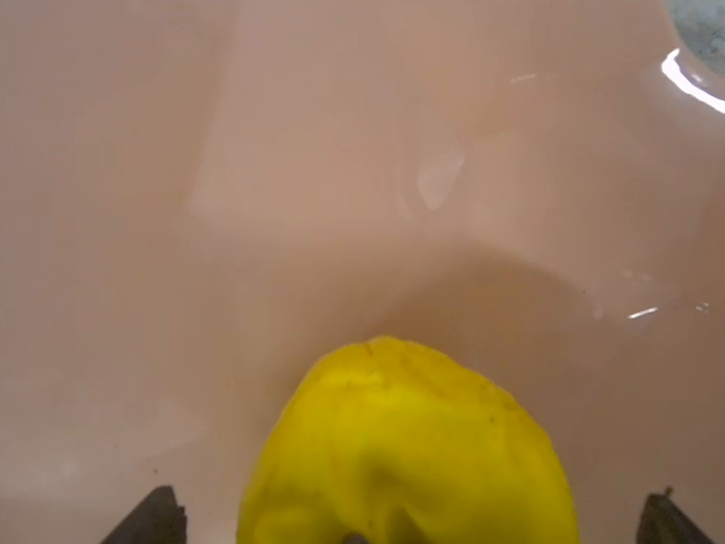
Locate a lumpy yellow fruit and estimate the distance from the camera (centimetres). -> (409, 492), 8.4 centimeters
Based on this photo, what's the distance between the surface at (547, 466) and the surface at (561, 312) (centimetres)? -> 5.6
